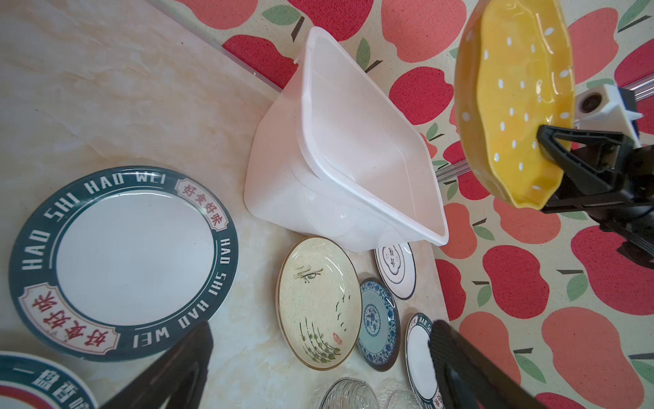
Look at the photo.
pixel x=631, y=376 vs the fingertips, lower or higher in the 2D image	lower
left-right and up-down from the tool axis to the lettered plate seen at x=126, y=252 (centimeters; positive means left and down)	[+19.9, +6.0]
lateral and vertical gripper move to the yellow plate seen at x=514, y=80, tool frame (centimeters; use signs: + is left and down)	[-17.2, -8.6]
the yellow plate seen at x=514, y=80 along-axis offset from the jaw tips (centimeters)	16.5
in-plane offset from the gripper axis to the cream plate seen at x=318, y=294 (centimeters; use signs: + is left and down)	[+0.6, +21.1]
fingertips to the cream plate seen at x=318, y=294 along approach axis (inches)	8.2
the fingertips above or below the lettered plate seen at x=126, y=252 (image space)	below
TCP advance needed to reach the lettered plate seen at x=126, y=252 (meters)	0.122
